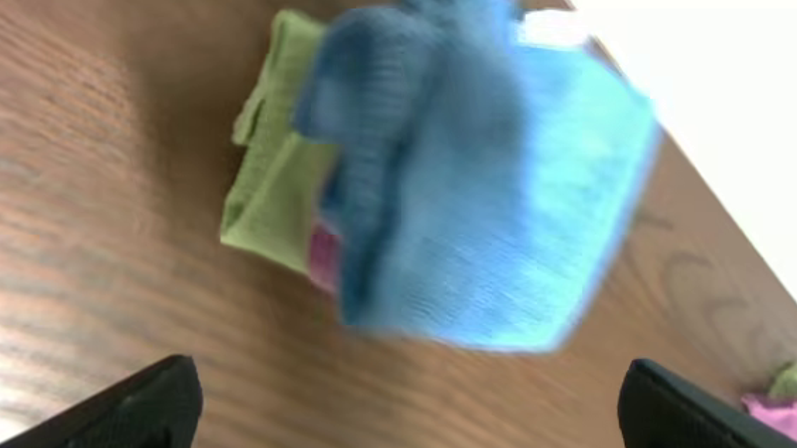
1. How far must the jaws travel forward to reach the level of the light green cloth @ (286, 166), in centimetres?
Roughly 11.4 centimetres ahead of the tips.
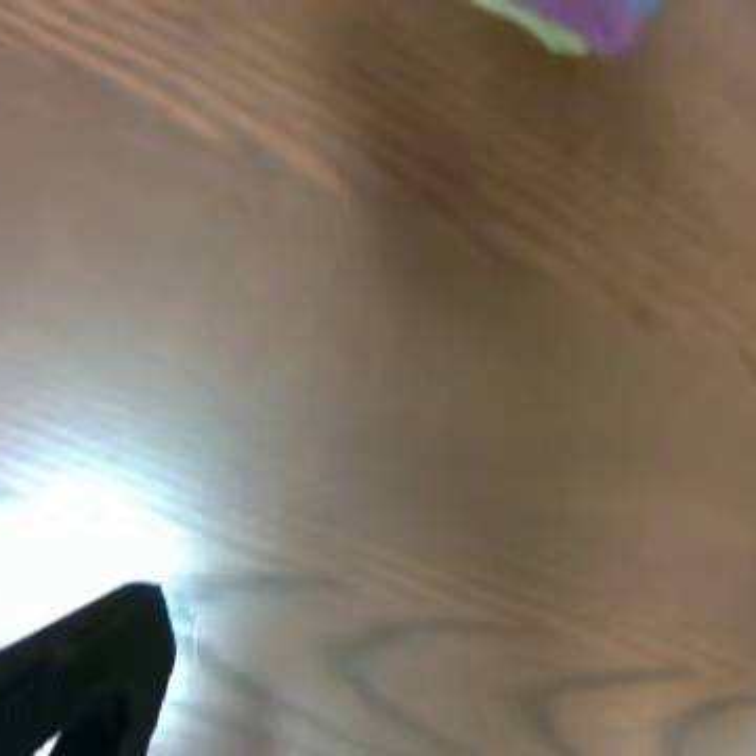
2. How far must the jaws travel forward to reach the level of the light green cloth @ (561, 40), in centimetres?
Roughly 31.1 centimetres ahead of the tips.
